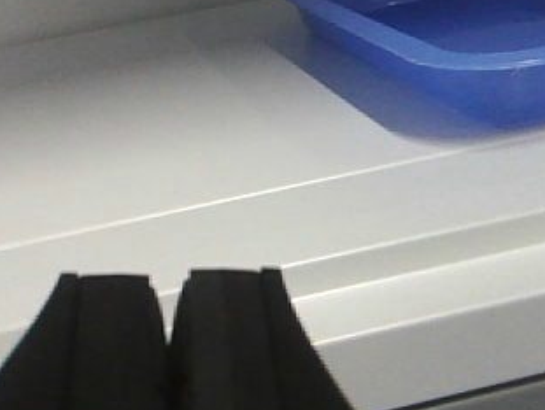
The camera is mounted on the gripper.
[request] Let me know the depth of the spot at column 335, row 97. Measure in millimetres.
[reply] 380
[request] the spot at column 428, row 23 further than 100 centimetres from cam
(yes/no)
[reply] no
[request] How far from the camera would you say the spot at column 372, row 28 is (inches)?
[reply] 14.2
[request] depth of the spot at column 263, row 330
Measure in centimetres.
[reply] 9.9
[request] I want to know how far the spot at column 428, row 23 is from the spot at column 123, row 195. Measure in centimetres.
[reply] 23.3
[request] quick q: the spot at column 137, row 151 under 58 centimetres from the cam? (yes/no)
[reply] yes
